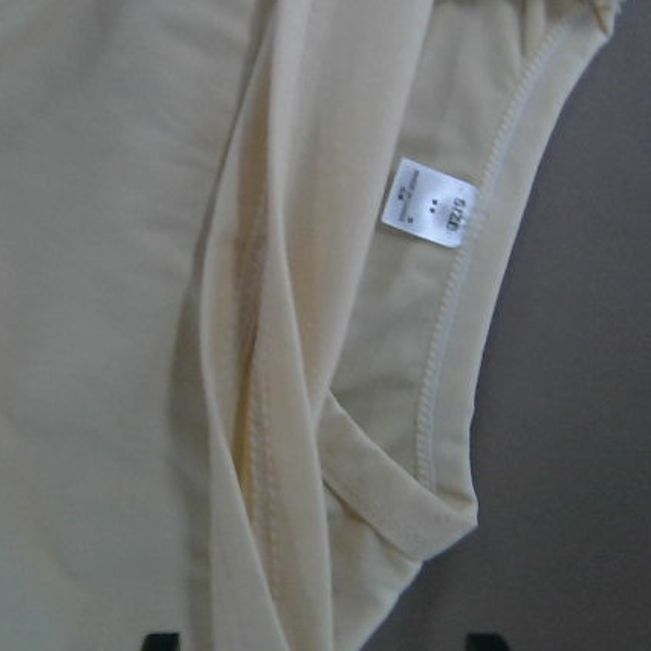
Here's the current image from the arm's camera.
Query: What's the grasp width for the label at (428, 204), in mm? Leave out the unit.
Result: 26
